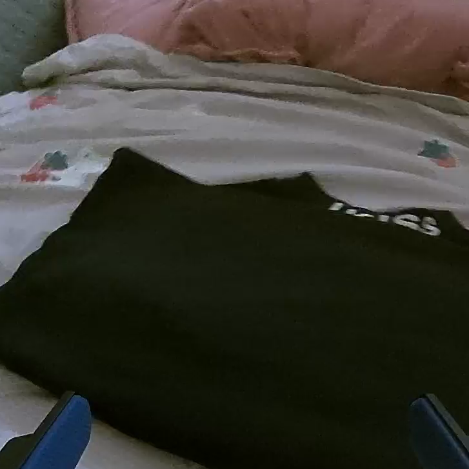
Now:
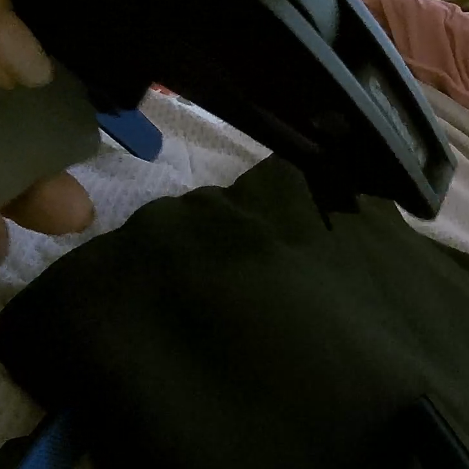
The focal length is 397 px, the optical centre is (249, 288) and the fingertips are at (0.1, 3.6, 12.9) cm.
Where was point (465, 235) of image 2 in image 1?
[259, 167]
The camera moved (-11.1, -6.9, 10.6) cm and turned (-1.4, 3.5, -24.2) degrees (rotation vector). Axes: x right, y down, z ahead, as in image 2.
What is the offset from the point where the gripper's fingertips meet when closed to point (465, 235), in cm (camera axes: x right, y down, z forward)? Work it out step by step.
In image 1: (259, 167)
Lens distortion: too large to triangulate
Depth ≈ 25.9 cm
Right of the camera ≈ 15.9 cm
Down from the camera ≈ -3.9 cm
Offset = (right, down, depth) − fingertips = (15.9, -3.9, 25.9) − (0.1, 3.6, 12.9) = (15.8, -7.5, 13.0) cm
Would the fingertips close on that exact spot? no
